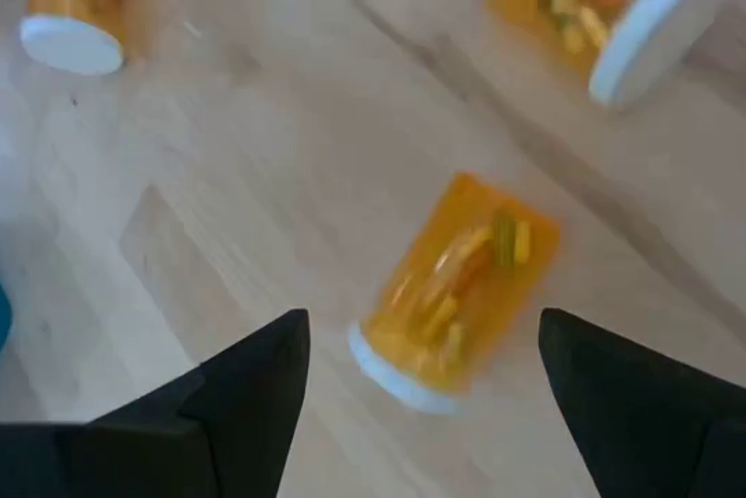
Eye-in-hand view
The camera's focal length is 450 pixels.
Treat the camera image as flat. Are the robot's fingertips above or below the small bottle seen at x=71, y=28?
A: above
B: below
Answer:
B: below
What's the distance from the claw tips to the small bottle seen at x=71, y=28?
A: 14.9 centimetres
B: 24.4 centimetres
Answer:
B: 24.4 centimetres
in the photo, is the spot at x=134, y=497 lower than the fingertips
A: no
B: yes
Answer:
B: yes
